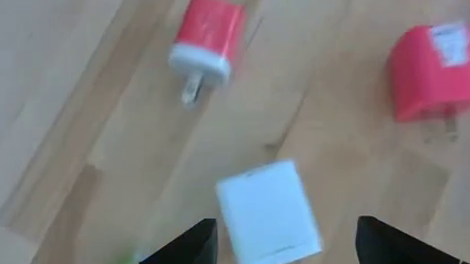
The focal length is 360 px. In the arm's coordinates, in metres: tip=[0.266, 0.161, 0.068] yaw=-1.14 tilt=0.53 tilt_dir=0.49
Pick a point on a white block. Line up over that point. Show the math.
White block: pixel (269, 221)
Going straight down, the gripper lands at: (291, 240)
Gap right in the picture ~ -0.009 m
Gap up in the picture ~ 0.009 m
Picture right, in the arm's axes = (cos(yaw), sin(yaw)) = (cos(-1.14), sin(-1.14)) = (0.418, -0.909)
Picture up, in the arm's axes = (-sin(yaw), cos(yaw)) = (0.909, 0.418)
Move = gap right * picture right + gap up * picture up = -0.009 * (0.418, -0.909) + 0.009 * (0.909, 0.418) = (0.004, 0.012) m
New position = tip + move = (0.266, 0.161) + (0.004, 0.012) = (0.270, 0.173) m
Distance to move = sqrt(0.004**2 + 0.012**2) = 0.013 m
Lined up to begin with (within 0.02 m)? 0.013 < 0.02, so yes
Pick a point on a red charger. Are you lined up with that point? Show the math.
Red charger: pixel (435, 58)
Going straight down, the gripper lands at: (291, 240)
Gap right in the picture ~ 0.068 m
Gap up in the picture ~ 0.083 m
Picture right, in the arm's axes = (cos(yaw), sin(yaw)) = (cos(-1.14), sin(-1.14)) = (0.418, -0.909)
Picture up, in the arm's axes = (-sin(yaw), cos(yaw)) = (0.909, 0.418)
Move = gap right * picture right + gap up * picture up = 0.068 * (0.418, -0.909) + 0.083 * (0.909, 0.418) = (0.104, -0.027) m
New position = tip + move = (0.266, 0.161) + (0.104, -0.027) = (0.370, 0.134) m
Distance to move = sqrt(0.104**2 + (-0.027)**2) = 0.107 m
Lined up (within 0.02 m)? 0.107 >= 0.02, so no
